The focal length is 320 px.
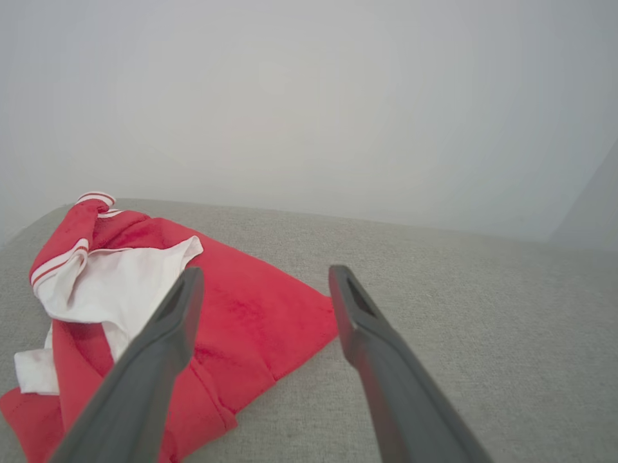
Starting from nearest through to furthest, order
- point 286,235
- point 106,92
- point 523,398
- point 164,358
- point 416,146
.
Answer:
point 164,358, point 523,398, point 286,235, point 106,92, point 416,146

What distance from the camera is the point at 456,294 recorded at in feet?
1.098

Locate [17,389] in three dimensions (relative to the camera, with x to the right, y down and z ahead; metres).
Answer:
(-0.185, 0.102, 0.179)

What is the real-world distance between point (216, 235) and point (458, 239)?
1.035 feet

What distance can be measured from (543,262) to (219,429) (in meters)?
0.429

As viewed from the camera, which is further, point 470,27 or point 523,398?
point 470,27

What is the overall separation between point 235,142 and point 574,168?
27.00 inches

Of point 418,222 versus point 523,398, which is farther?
point 418,222

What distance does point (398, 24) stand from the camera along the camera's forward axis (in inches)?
19.78

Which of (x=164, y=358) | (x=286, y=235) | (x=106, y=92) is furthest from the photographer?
(x=106, y=92)

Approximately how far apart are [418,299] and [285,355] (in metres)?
0.158

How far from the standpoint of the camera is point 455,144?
62.8 cm

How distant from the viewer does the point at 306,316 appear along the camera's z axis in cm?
23.8

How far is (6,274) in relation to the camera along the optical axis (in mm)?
267

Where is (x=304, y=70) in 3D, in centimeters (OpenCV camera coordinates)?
(-0.7, -26.6, 51.7)

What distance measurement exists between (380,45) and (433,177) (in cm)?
27.3

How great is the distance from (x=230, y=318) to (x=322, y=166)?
440 millimetres

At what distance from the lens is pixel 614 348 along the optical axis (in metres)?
0.310

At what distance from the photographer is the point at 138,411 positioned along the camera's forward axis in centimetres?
5.7

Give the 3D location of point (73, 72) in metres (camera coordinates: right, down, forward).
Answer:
(-0.384, -0.260, 0.461)

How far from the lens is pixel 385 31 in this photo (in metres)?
0.505

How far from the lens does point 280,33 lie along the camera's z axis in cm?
48.1
